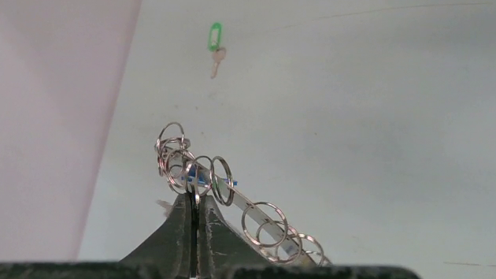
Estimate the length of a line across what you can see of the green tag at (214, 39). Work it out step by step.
Actual span: about 5.1 cm
Edges: (212, 51), (217, 22)
Apparent span = sqrt((217 - 212)^2 + (51 - 22)^2) = 29 px
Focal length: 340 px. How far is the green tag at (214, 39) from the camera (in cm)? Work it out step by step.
Distance = focal length * actual span / apparent span = 340 * 5.1 / 29 = 59.8 cm
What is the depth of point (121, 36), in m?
0.72
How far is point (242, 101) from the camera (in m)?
0.51
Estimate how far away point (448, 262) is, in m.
0.32
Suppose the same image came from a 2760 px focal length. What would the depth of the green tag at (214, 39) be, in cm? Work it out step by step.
Distance = focal length * actual span / apparent span = 2760 * 5.1 / 29 = 485.4 cm
